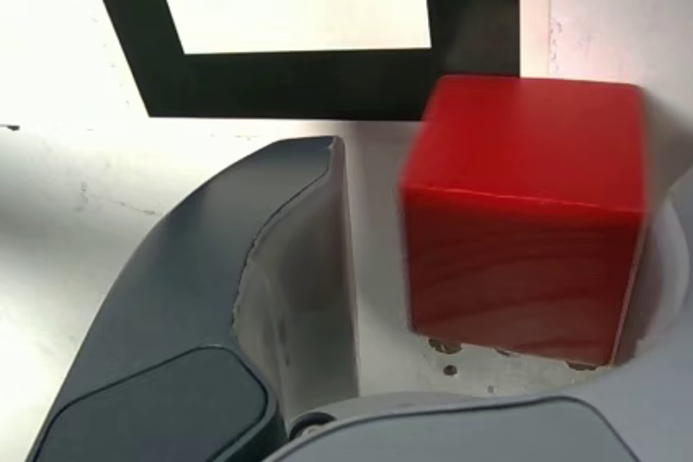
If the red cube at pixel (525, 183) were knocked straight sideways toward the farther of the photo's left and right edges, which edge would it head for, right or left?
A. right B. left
B. left
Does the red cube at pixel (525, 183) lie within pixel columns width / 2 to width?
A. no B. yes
B. yes
